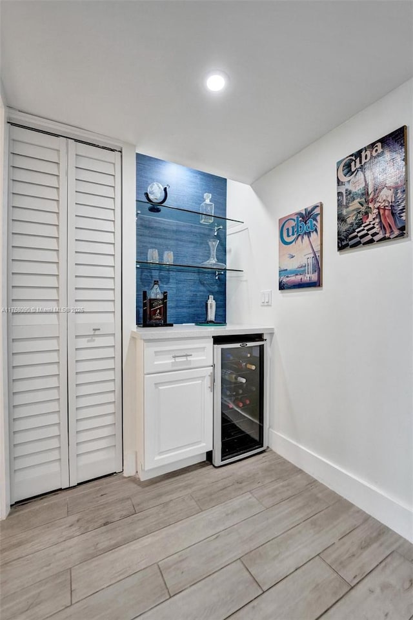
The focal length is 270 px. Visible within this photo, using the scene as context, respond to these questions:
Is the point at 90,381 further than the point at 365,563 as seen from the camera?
Yes

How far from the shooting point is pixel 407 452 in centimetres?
138

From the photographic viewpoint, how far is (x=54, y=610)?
1.04 m

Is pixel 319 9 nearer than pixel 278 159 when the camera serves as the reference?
Yes

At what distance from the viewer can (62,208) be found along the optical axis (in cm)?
172

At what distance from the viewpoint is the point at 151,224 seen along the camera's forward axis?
2348 millimetres

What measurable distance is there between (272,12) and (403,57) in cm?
68

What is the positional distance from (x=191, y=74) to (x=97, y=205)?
3.10ft

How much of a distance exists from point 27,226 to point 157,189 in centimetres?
101

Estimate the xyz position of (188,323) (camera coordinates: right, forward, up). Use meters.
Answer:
(-0.17, 2.54, -0.13)

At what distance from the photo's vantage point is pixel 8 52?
124 centimetres

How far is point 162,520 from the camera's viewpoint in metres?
1.48

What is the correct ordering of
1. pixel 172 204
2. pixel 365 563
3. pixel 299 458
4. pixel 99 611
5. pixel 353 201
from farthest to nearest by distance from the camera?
1. pixel 172 204
2. pixel 299 458
3. pixel 353 201
4. pixel 365 563
5. pixel 99 611

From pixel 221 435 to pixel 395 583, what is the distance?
1127 mm

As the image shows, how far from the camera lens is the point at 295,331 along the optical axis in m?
2.03

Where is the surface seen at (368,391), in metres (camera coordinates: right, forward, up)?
(0.93, 1.56, -0.47)

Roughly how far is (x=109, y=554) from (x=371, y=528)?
1.33m

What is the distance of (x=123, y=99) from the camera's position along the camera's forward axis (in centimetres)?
151

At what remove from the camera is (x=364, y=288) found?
5.17 feet

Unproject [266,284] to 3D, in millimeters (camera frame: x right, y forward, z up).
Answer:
(508, 2307, 214)

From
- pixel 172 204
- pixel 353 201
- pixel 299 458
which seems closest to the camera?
pixel 353 201

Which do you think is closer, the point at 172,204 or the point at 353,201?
the point at 353,201

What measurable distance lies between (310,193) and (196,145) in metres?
0.88
